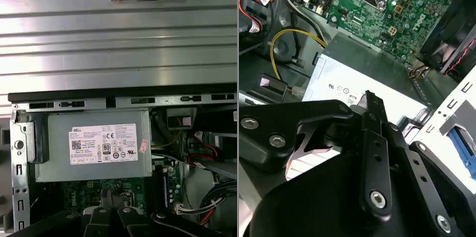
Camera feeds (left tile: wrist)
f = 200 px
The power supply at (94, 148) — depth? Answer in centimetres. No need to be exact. I'd estimate 22 centimetres.
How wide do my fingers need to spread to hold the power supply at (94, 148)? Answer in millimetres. Somewhere near 77 millimetres.
